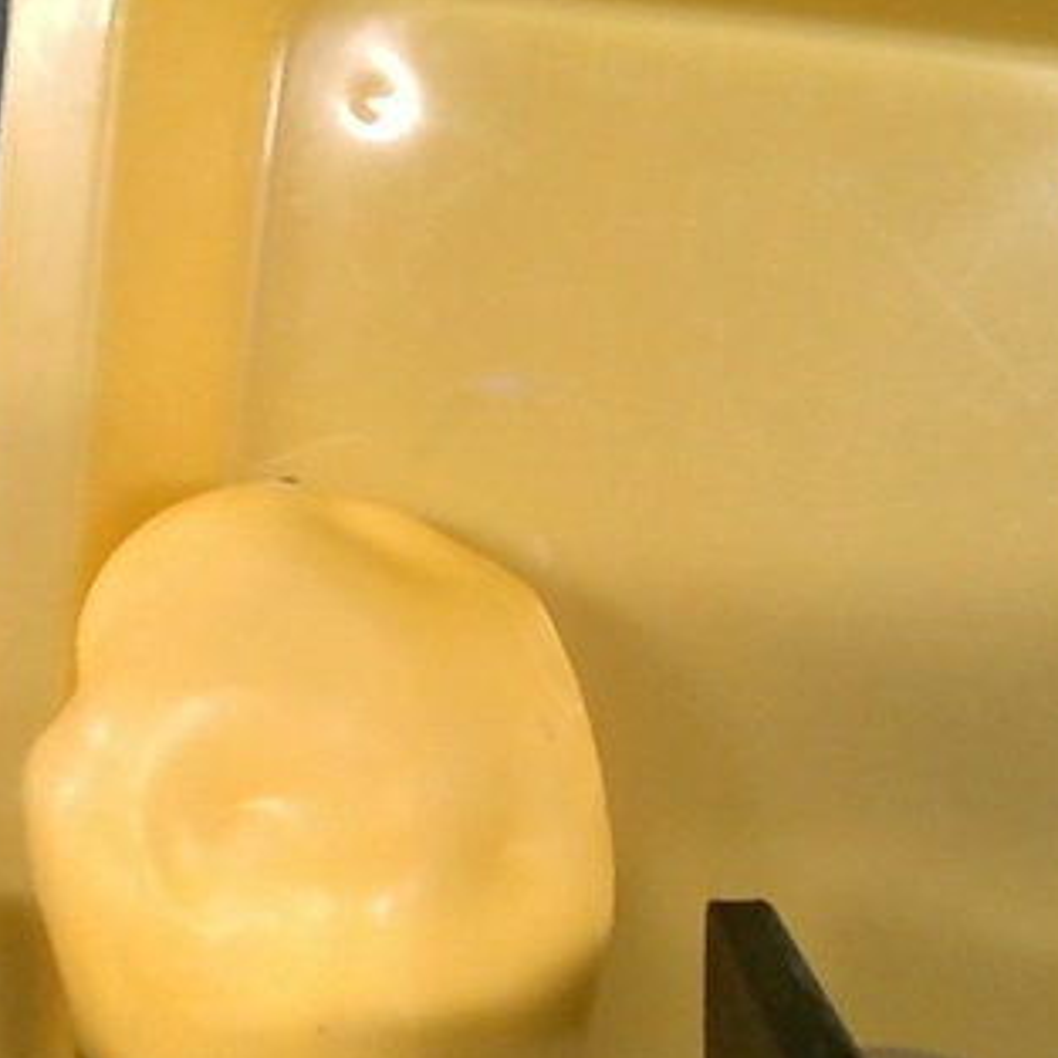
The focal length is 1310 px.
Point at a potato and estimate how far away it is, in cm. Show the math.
Position in the image: (316, 823)
Opposite edges: (35, 887), (613, 887)
Apparent size = 613 - 35 = 578 px
True size ≈ 6.1 cm
Depth = focal length · true size / apparent size = 1310 · 6.1 / 578 = 13.8 cm
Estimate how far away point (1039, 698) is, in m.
0.171
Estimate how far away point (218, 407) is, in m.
0.171
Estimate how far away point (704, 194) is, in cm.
16.8
